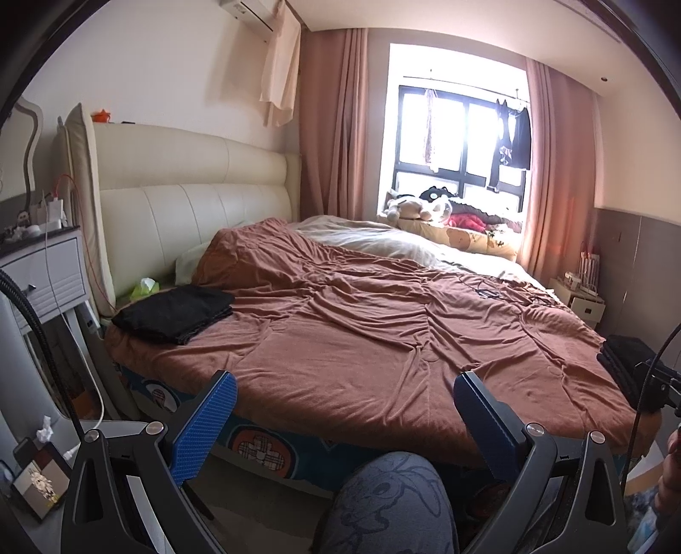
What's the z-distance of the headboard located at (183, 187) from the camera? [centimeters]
90.2cm
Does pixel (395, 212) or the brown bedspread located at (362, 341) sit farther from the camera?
Pixel (395, 212)
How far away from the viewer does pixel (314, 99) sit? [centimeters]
168.8cm
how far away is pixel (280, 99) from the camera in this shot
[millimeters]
1399mm
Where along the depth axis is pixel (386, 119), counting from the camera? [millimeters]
1726mm
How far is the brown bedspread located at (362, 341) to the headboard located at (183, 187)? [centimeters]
96.4cm
